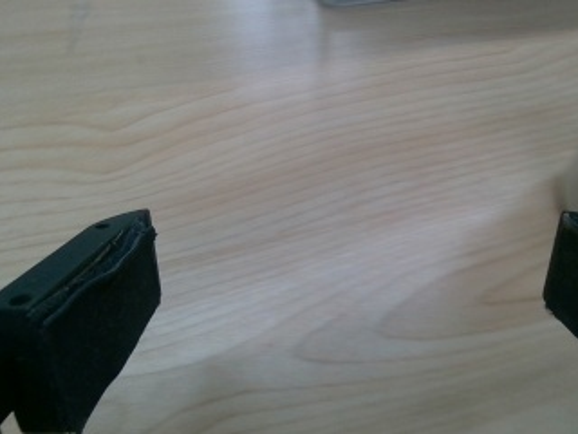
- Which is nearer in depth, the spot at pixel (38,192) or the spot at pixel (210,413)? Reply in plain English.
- The spot at pixel (210,413) is nearer.
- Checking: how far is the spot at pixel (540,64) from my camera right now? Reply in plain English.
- Depth: 21.8 centimetres.
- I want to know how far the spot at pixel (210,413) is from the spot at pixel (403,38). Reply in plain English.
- Roughly 22.0 centimetres.
